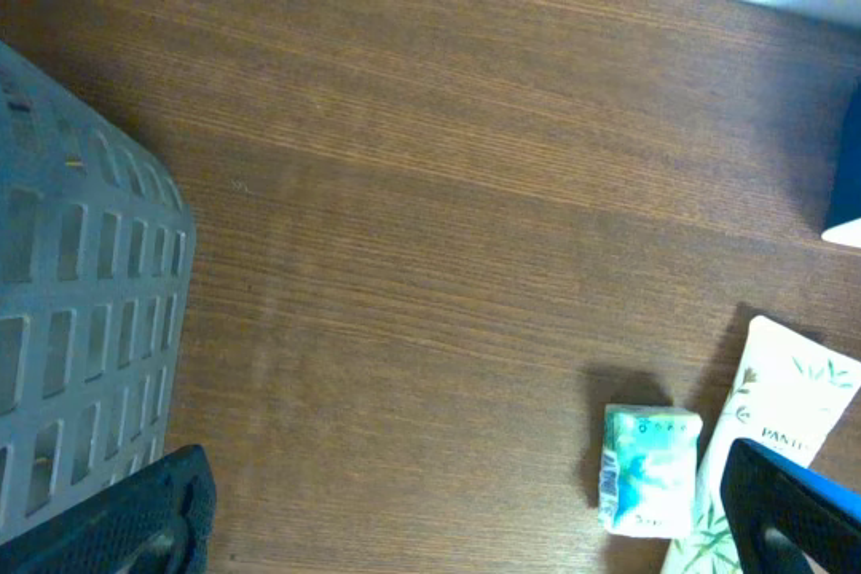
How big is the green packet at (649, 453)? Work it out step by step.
Actual span ≈ 7.6 cm
Edges: (643, 535), (654, 407)
Span in the image = √((654 − 643)² + (535 − 407)²) = 128 px
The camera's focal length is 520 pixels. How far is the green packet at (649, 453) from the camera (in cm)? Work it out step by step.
Depth = focal length × actual span ÷ span in the image = 520 × 7.6 ÷ 128 = 30.9 cm
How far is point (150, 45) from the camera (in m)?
0.302
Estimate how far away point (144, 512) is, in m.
0.078
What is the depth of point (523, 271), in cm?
32.5
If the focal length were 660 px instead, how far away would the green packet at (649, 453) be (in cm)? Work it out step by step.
Depth = focal length × actual span ÷ span in the image = 660 × 7.6 ÷ 128 = 39.2 cm
